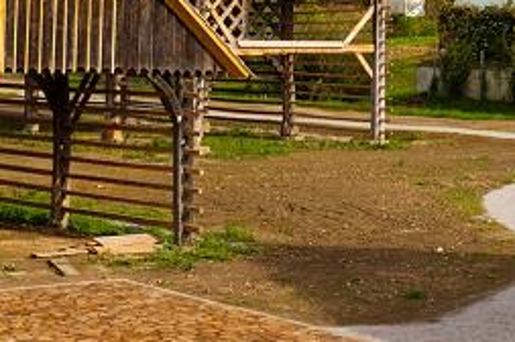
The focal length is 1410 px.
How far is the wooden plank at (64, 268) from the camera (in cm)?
1529.7
